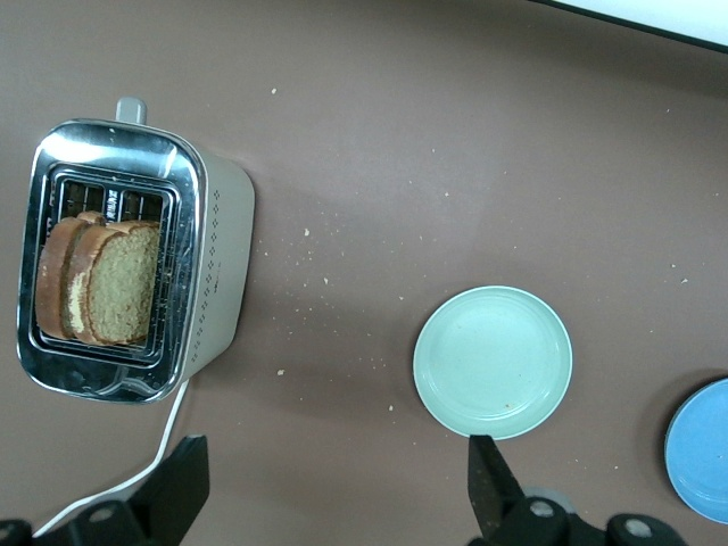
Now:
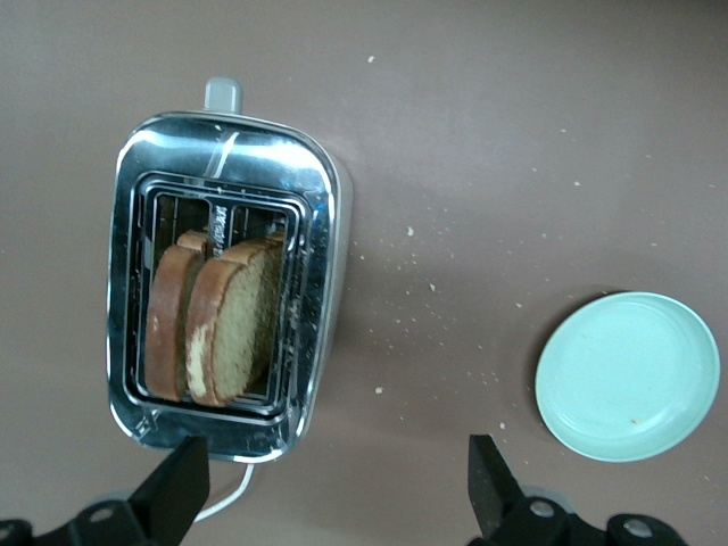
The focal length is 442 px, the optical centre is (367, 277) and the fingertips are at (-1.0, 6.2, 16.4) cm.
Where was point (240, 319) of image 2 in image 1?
[121, 277]
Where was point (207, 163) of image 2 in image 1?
[103, 157]
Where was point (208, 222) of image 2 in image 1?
[103, 202]
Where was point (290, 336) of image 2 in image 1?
[166, 295]
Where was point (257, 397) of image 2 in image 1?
[139, 347]
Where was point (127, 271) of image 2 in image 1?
[37, 239]
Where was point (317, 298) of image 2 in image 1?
[187, 264]
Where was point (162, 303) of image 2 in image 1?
[51, 255]
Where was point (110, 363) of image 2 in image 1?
[19, 314]
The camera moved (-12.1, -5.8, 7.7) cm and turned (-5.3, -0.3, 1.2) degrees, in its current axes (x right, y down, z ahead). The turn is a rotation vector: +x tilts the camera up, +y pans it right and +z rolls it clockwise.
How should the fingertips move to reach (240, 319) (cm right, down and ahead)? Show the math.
Match in image 1: (121, 277)
Lens distortion: small
Corrected for the turn = (121, 277) rotated by (5.3, 0.3, -1.2) degrees = (123, 241)
Parallax in x = 123 − 240 = -117 px
Pixels from centre = 123 − 367 = -244 px
Depth = (focal length × move right − pixels from centre × move ahead) ÷ parallax = (442 × (-12.1) − (-244) × 7.7) ÷ (-117) = (-5348.2 − (-1878.8)) ÷ (-117) = -3469.4 ÷ (-117) = 29.7 cm
Right of the camera = (x − centre x) × depth ÷ focal length = (240 − 367) × 29.7 ÷ 442 = -8.5 cm
Down from the camera = (y − centre y) × depth ÷ focal length = (319 − 277) × 29.7 ÷ 442 = 2.8 cm
From the fingertips = (right, down, depth) − fingertips = (-8.5, 2.8, 29.7) − (-1.0, 6.2, 16.4) = (-7.5, -3.4, 13.3) cm
Between the fingers? no
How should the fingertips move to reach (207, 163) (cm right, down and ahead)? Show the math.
Match in image 1: (103, 157)
Lens distortion: small
Corrected for the turn = (103, 157) rotated by (5.3, 0.3, -1.2) degrees = (95, 118)
Parallax in x = 95 − 207 = -112 px
Pixels from centre = 95 − 367 = -272 px
Depth = (focal length × move right − pixels from centre × move ahead) ÷ parallax = (442 × (-12.1) − (-272) × 7.7) ÷ (-112) = (-5348.2 − (-2094.4)) ÷ (-112) = -3253.8 ÷ (-112) = 29.1 cm
Right of the camera = (x − centre x) × depth ÷ focal length = (207 − 367) × 29.1 ÷ 442 = -10.5 cm
Down from the camera = (y − centre y) × depth ÷ focal length = (163 − 277) × 29.1 ÷ 442 = -7.5 cm
From the fingertips = (right, down, depth) − fingertips = (-10.5, -7.5, 29.1) − (-1.0, 6.2, 16.4) = (-9.5, -13.7, 12.7) cm
Between the fingers? no
